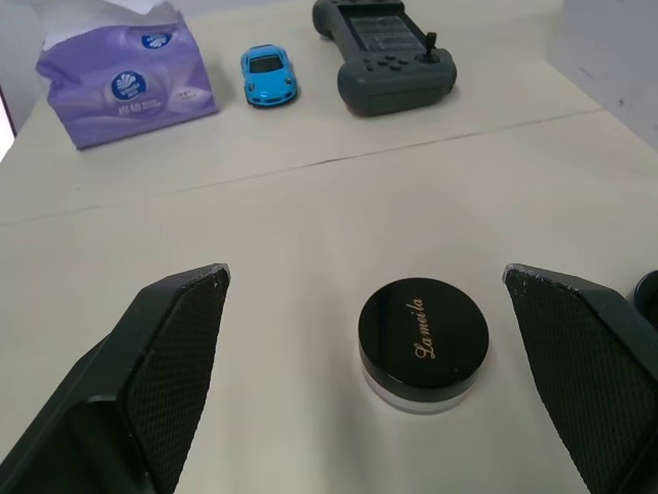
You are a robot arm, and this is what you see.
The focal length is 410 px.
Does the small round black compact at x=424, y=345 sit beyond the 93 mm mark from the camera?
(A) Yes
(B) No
(A)
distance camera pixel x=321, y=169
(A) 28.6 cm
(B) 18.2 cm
(A)
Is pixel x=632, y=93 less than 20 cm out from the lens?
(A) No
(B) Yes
(A)
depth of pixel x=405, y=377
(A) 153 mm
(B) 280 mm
(A)
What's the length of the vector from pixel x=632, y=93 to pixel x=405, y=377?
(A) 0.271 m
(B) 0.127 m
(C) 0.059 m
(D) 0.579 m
(A)
